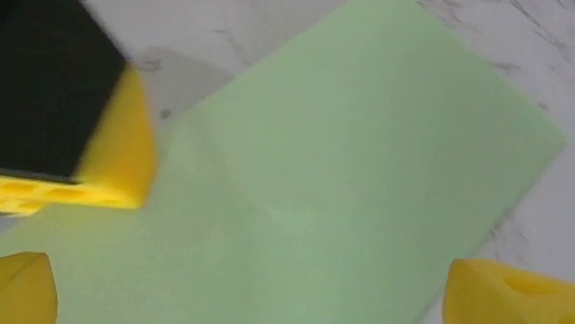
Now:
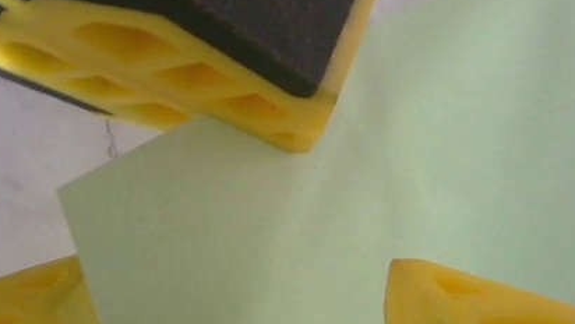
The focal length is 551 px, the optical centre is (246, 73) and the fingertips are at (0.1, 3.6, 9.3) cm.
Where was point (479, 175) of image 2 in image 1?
[331, 188]
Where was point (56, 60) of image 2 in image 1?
out of view
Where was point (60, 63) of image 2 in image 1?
out of view
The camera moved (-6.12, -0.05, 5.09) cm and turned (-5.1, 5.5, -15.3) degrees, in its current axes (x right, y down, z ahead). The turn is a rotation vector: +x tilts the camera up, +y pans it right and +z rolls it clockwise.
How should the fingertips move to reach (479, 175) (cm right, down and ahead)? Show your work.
Match in image 1: (331, 188)
Lens distortion: small
Without the rotation = (331, 188) rotated by (5.1, -5.5, 15.3) degrees = (251, 148)
Shift in x = 251 − 479 = -228 px
Pixels from centre = 251 − 246 = 5 px
Depth = (focal length × move right − pixels from centre × move ahead) ÷ shift = (551 × (-6.12) − 5 × 5.09) ÷ (-228) = (-3372.12 − 25.45) ÷ (-228) = -3397.57 ÷ (-228) = 14.9 cm
Right of the camera = (x − centre x) × depth ÷ focal length = (479 − 246) × 14.9 ÷ 551 = 6.3 cm
Down from the camera = (y − centre y) × depth ÷ focal length = (175 − 73) × 14.9 ÷ 551 = 2.8 cm
Offset = (right, down, depth) − fingertips = (6.3, 2.8, 14.9) − (0.1, 3.6, 9.3) = (6.2, -0.8, 5.6) cm
Between the fingers? no
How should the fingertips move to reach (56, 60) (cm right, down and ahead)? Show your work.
Match in image 1: out of view, so can't triangulate
Depth by eye ≈ 7.4 cm
Right of the camera = (x − centre x) × depth ÷ focal length = (56 − 246) × 7.4 ÷ 551 = -2.6 cm
Down from the camera = (y − centre y) × depth ÷ focal length = (60 − 73) × 7.4 ÷ 551 = -0.2 cm
Offset = (right, down, depth) − fingertips = (-2.6, -0.2, 7.4) − (0.1, 3.6, 9.3) = (-2.7, -3.8, -1.9) cm
Between the fingers? no
